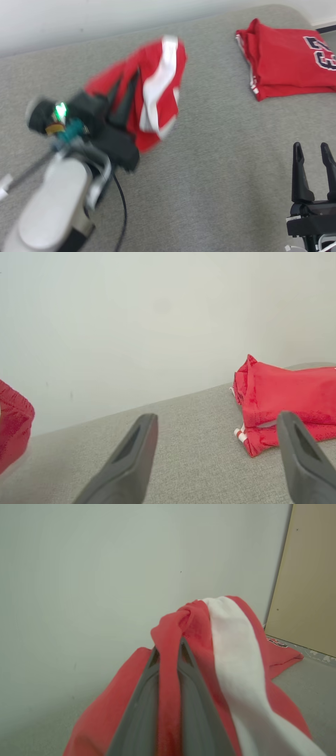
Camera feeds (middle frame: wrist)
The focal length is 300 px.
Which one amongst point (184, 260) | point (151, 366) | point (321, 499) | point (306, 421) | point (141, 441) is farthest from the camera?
point (151, 366)

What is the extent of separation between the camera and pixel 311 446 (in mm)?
84

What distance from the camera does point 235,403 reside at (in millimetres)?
405

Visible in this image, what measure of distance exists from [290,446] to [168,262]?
0.545 metres

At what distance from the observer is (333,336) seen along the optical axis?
620 millimetres

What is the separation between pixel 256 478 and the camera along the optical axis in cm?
25.7

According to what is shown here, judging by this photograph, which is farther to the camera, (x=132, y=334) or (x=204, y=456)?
(x=132, y=334)

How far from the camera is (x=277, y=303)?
60.2 cm

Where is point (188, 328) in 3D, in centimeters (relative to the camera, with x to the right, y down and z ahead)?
(4.3, -9.8, 61.2)

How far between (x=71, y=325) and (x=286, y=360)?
437 mm

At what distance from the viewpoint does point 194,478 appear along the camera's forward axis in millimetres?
279

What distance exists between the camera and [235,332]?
2.021 ft

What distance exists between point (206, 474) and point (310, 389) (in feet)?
0.493

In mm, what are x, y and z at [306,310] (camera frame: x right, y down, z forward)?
(290, -144, 605)

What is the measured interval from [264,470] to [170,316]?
1.335 feet

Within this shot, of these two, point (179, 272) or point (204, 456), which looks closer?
point (204, 456)

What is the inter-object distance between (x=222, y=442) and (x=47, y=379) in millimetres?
429

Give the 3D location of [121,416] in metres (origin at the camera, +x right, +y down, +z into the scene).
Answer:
(-0.069, 0.058, 0.468)

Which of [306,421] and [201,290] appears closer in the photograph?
[306,421]

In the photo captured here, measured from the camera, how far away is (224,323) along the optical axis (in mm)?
611

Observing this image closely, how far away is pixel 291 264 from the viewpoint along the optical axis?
58.1 centimetres

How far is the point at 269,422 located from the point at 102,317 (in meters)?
0.406

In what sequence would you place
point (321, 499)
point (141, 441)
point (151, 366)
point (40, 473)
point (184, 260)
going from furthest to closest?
point (151, 366)
point (184, 260)
point (40, 473)
point (141, 441)
point (321, 499)
